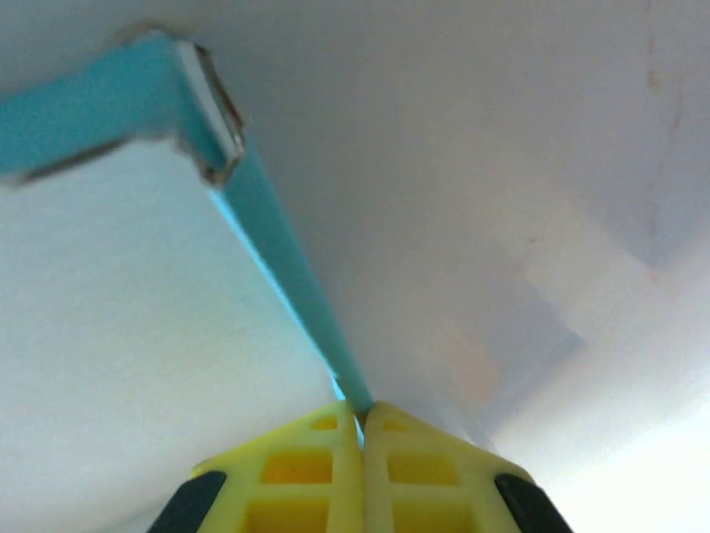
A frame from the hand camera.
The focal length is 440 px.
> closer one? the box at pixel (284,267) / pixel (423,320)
The box at pixel (284,267).
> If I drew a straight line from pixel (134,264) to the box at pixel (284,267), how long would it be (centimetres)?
2.7 centimetres.
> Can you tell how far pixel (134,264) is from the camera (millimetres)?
74 millimetres.
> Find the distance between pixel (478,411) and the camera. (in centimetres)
21.5 centimetres.
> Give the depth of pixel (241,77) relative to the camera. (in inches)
2.4 inches.
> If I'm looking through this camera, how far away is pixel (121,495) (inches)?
5.6 inches.
